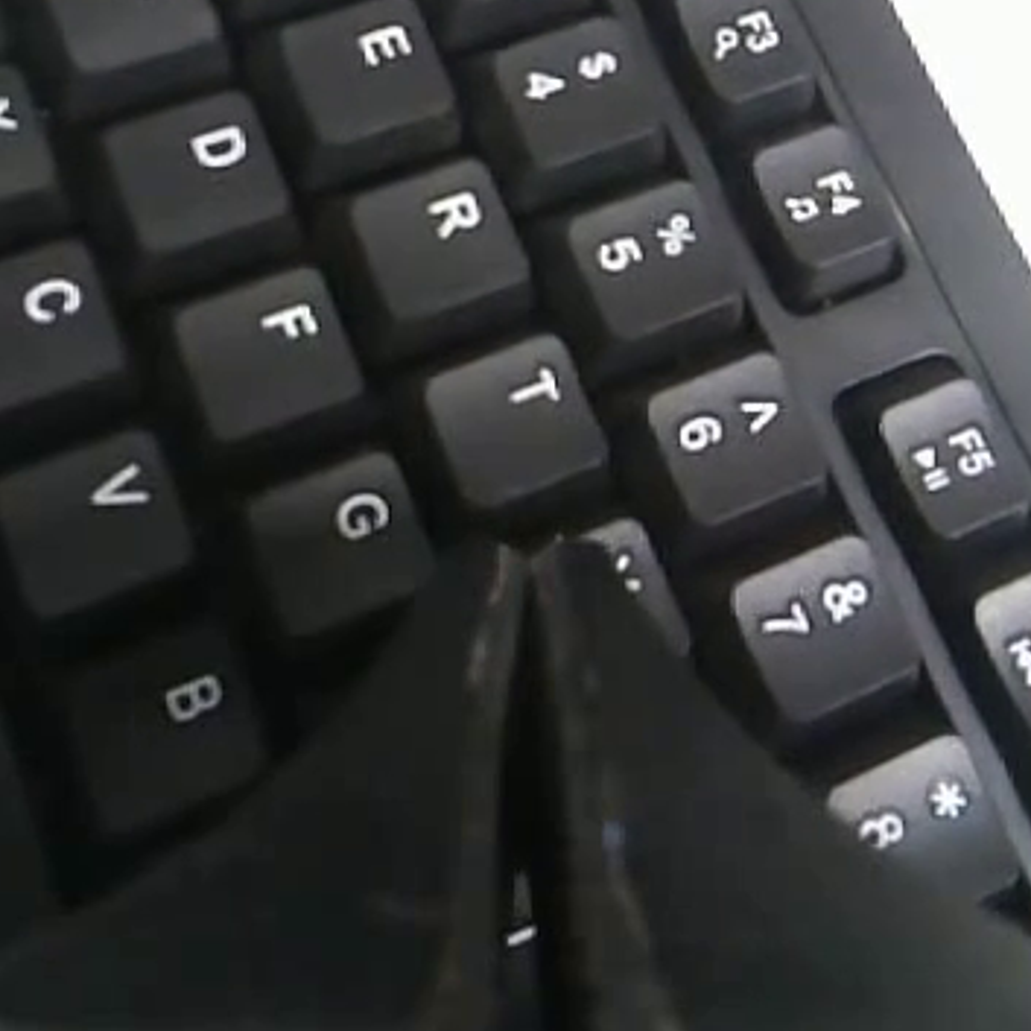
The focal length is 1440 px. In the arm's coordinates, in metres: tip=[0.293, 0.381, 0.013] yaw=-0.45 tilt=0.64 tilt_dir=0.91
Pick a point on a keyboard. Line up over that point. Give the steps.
Keyboard: at (205, 150)
Going straight down, the gripper lands at: (515, 721)
Offset right in the image ≈ -0.029 m
Offset up in the image ≈ 0.051 m
Image right, in the arm's axes = (cos(yaw), sin(yaw)) = (cos(-0.45), sin(-0.45)) = (0.900, -0.435)
Image up, in the arm's axes = (-sin(yaw), cos(yaw)) = (0.435, 0.900)
Move = offset right × image right + offset up × image up = -0.029 × (0.900, -0.435) + 0.051 × (0.435, 0.900) = (-0.004, 0.059) m
Target = tip + move = (0.293, 0.381) + (-0.004, 0.059) = (0.289, 0.440) m
Distance to move = √((-0.004)² + 0.059²) = 0.059 m
Lined up to begin with (within 0.02 m)? 0.059 ≥ 0.02, so no
